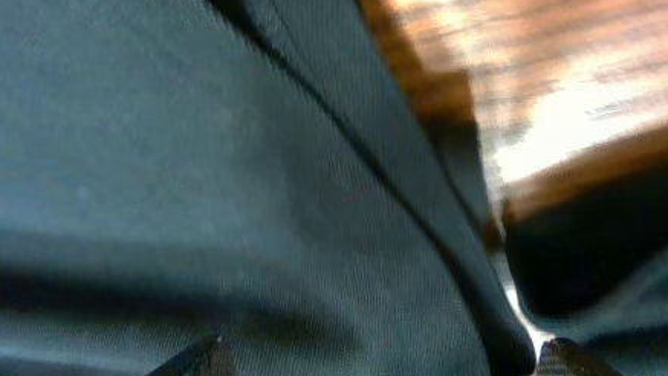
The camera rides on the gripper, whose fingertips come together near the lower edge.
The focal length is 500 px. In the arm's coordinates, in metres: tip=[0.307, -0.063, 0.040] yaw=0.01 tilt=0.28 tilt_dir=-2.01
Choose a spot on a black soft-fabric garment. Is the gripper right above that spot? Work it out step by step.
Black soft-fabric garment: pixel (171, 181)
Spot straight below the gripper: (404, 218)
Error right in the image: about -0.061 m
Error up in the image: about 0.005 m
Image right, in the arm's axes = (cos(yaw), sin(yaw)) = (cos(0.01), sin(0.01)) = (1.000, 0.010)
Image up, in the arm's axes = (-sin(yaw), cos(yaw)) = (-0.010, 1.000)
Move = error right * image right + error up * image up = -0.061 * (1.000, 0.010) + 0.005 * (-0.010, 1.000) = (-0.061, 0.004) m
Target = tip + move = (0.307, -0.063) + (-0.061, 0.004) = (0.246, -0.059) m
Distance to move = sqrt((-0.061)^2 + 0.004^2) = 0.061 m
Lined up (within 0.02 m)? 0.061 >= 0.02, so no
